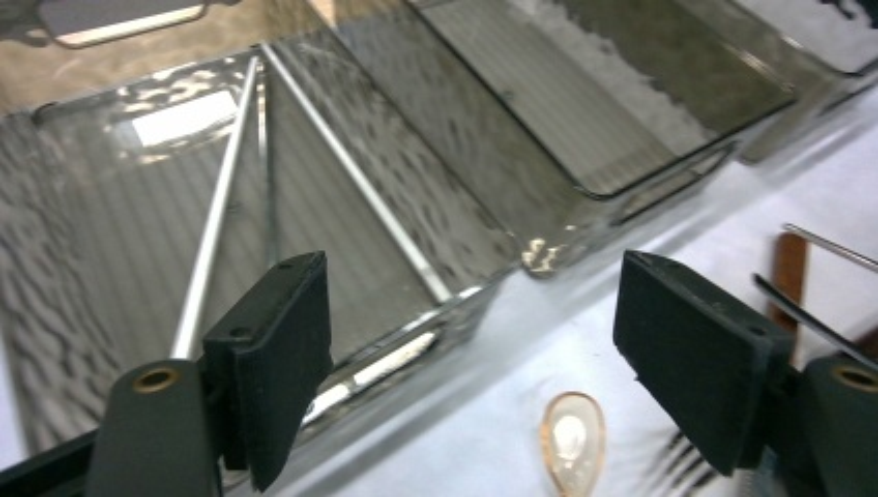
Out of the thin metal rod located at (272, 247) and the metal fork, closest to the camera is the metal fork.
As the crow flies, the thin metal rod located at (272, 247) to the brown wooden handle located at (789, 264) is 29.2 cm.
